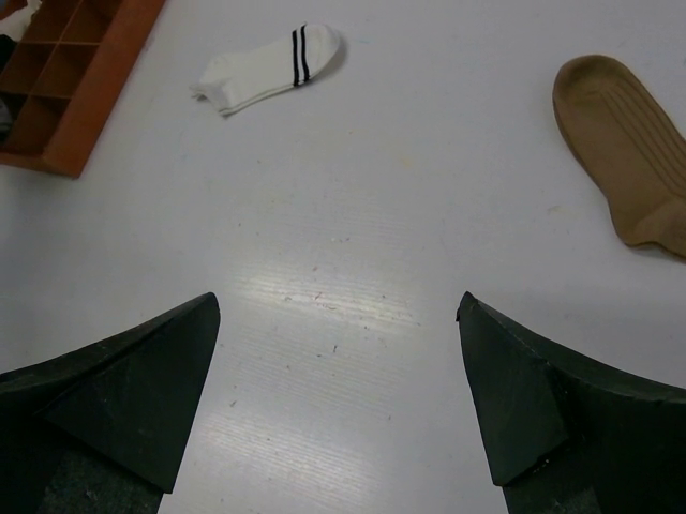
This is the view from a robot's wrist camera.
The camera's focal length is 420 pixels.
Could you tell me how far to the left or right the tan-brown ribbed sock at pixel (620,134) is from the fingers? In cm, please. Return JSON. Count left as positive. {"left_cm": -22.8}
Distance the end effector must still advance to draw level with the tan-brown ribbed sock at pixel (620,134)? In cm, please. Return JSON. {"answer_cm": 22.2}
